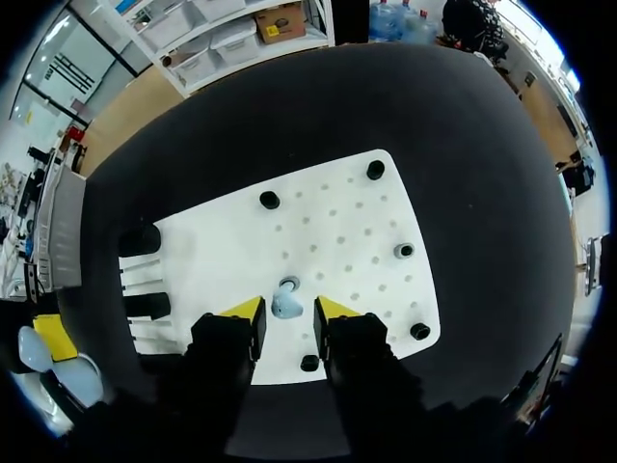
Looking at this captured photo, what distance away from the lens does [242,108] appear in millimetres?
186

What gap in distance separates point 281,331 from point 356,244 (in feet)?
0.265

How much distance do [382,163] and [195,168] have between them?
0.555 ft

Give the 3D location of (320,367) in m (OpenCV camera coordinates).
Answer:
(0.017, 0.102, 0.121)

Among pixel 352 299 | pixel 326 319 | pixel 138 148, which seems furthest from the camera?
pixel 138 148

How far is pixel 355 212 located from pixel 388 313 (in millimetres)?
76

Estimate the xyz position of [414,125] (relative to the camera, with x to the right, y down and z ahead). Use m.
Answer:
(0.109, -0.093, 0.151)

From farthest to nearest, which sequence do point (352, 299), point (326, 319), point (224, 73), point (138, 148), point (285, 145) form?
1. point (224, 73)
2. point (138, 148)
3. point (285, 145)
4. point (352, 299)
5. point (326, 319)

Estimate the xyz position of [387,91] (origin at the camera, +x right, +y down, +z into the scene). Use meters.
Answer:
(0.094, -0.139, 0.163)

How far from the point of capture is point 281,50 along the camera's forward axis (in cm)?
103.7

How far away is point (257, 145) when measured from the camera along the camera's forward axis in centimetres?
17.2

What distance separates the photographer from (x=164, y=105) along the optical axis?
1.359 m

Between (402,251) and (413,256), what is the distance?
14 mm

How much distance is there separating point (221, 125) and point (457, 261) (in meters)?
0.254

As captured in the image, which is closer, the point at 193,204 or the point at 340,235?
the point at 340,235

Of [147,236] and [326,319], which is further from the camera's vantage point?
[147,236]

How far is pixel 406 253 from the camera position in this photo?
12.1 centimetres

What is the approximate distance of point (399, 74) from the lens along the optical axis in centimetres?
16.5

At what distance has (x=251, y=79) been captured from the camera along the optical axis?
0.646 ft

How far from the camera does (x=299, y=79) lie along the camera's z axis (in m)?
0.183

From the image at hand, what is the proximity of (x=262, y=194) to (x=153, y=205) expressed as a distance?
0.137 metres

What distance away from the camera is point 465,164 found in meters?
0.135

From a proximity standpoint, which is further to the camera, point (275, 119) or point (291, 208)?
point (275, 119)
